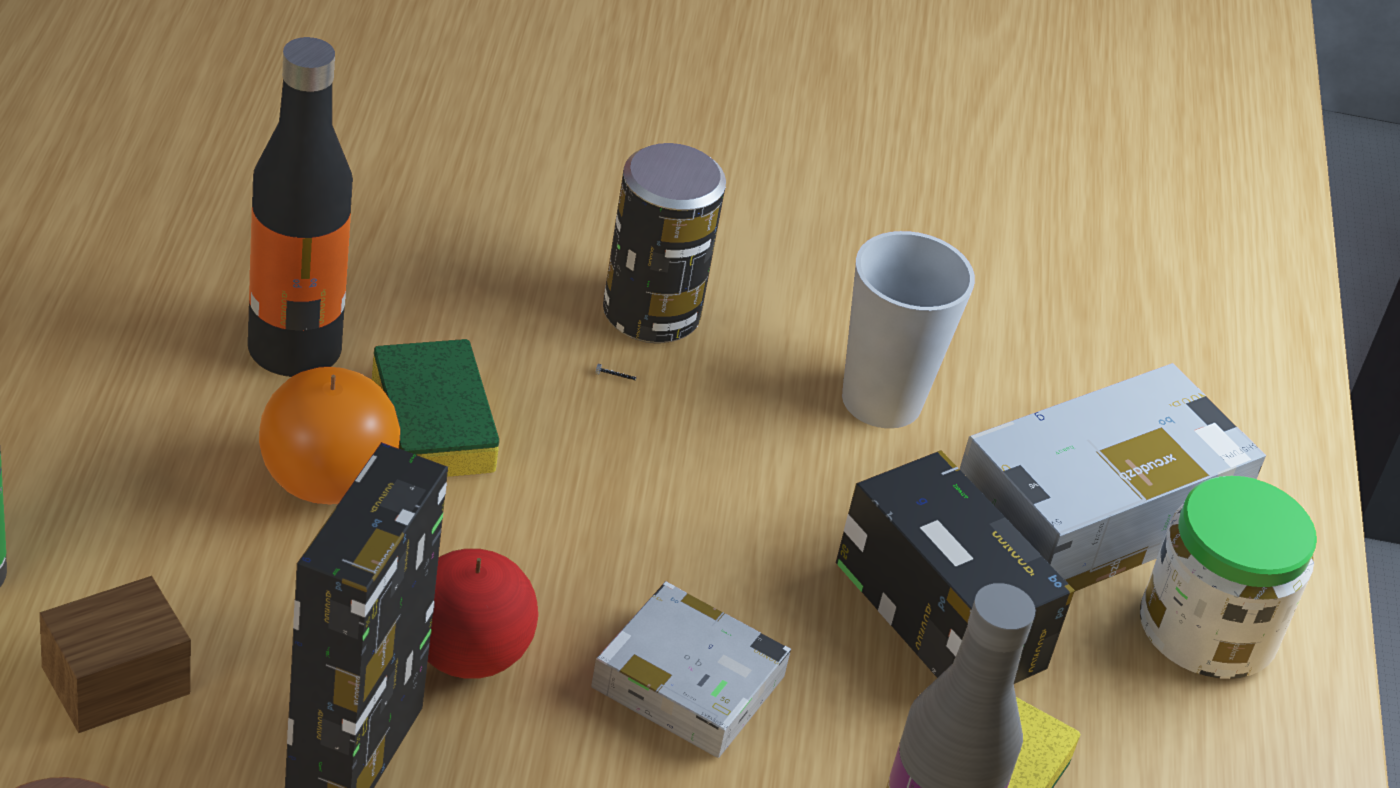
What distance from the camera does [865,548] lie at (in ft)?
5.173

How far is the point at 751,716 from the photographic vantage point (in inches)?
59.44

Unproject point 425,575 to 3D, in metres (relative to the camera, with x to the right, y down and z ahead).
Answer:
(-0.145, 0.096, 1.384)

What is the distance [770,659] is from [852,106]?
58.5cm

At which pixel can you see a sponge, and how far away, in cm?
(439, 403), 162.4 cm

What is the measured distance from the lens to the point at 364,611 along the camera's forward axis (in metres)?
1.293

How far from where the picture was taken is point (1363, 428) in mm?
2944

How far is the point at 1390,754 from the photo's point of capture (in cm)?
267.4

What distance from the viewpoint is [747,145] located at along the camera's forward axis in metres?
1.907

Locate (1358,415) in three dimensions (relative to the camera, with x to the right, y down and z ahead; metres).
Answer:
(0.745, 0.024, 2.976)

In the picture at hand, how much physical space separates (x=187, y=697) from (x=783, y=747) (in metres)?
0.336

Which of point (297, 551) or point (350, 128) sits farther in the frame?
point (350, 128)

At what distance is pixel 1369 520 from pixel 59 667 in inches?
71.27

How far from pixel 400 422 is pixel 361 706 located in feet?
0.966

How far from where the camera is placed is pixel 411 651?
1.411 m

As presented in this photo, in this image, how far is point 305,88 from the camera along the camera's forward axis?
152.9 cm

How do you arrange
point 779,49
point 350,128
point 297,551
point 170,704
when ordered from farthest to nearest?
point 779,49
point 350,128
point 297,551
point 170,704

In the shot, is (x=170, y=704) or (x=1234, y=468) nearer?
(x=170, y=704)
